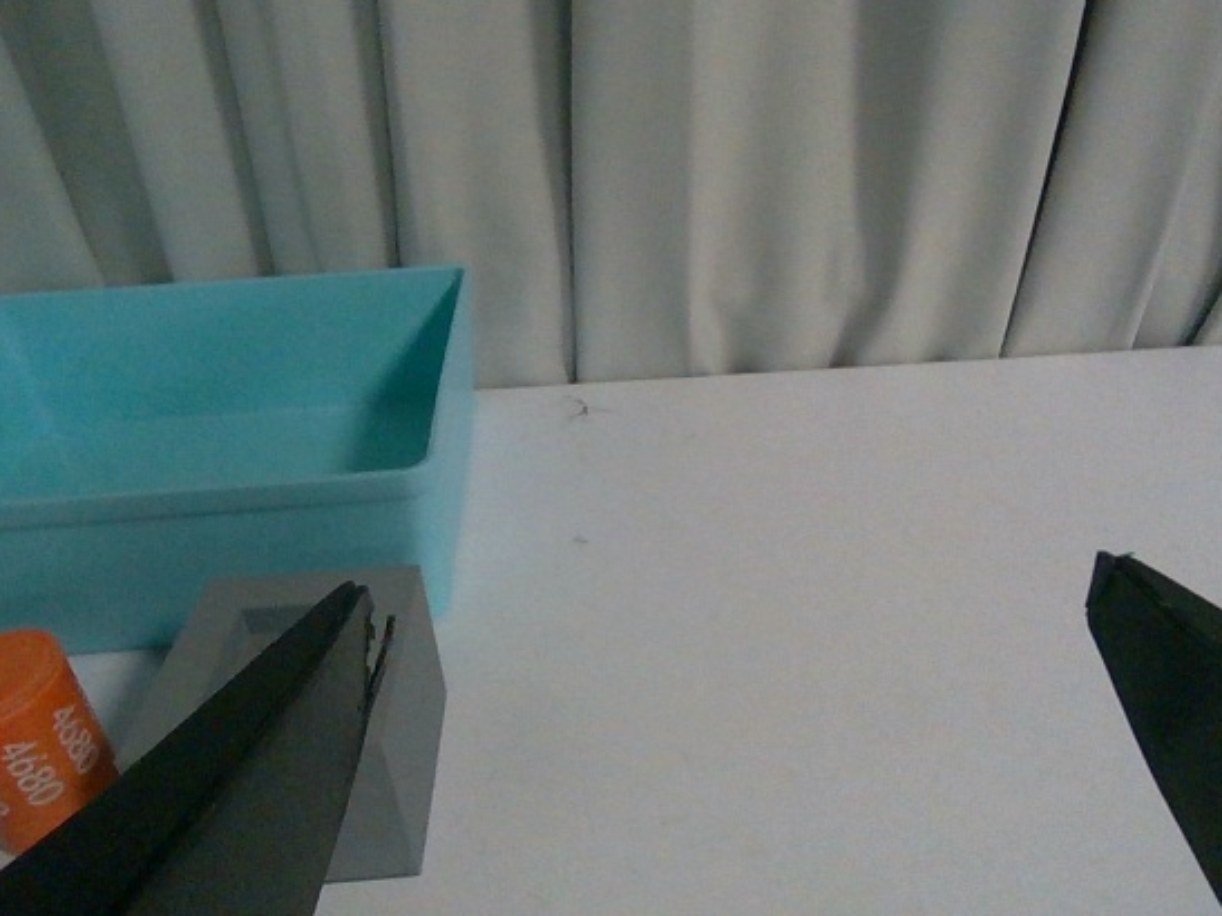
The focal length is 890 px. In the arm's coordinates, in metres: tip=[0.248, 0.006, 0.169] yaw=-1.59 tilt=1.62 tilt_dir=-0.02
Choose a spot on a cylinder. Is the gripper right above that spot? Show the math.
Cylinder: pixel (10, 740)
Spot straight below the gripper: below the image
Gap right in the image ≈ -0.237 m
Gap up in the image ≈ 0.145 m
Image right, in the arm's axes = (cos(yaw), sin(yaw)) = (cos(-1.59), sin(-1.59)) = (-0.019, -1.000)
Image up, in the arm's axes = (-sin(yaw), cos(yaw)) = (1.000, -0.019)
Move = gap right * image right + gap up * image up = -0.237 * (-0.019, -1.000) + 0.145 * (1.000, -0.019) = (0.150, 0.234) m
Target = tip + move = (0.248, 0.006) + (0.150, 0.234) = (0.398, 0.240) m
Distance to move = sqrt(0.150^2 + 0.234^2) = 0.278 m
Lined up (within 0.02 m)? 0.278 >= 0.02, so no
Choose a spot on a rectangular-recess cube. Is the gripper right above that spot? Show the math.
Rectangular-recess cube: pixel (405, 740)
Spot straight below the gripper: below the image
Gap right in the image ≈ -0.097 m
Gap up in the image ≈ 0.155 m
Image right, in the arm's axes = (cos(yaw), sin(yaw)) = (cos(-1.59), sin(-1.59)) = (-0.019, -1.000)
Image up, in the arm's axes = (-sin(yaw), cos(yaw)) = (1.000, -0.019)
Move = gap right * image right + gap up * image up = -0.097 * (-0.019, -1.000) + 0.155 * (1.000, -0.019) = (0.157, 0.094) m
Target = tip + move = (0.248, 0.006) + (0.157, 0.094) = (0.405, 0.100) m
Distance to move = sqrt(0.157^2 + 0.094^2) = 0.183 m
Lined up (within 0.02 m)? 0.183 >= 0.02, so no
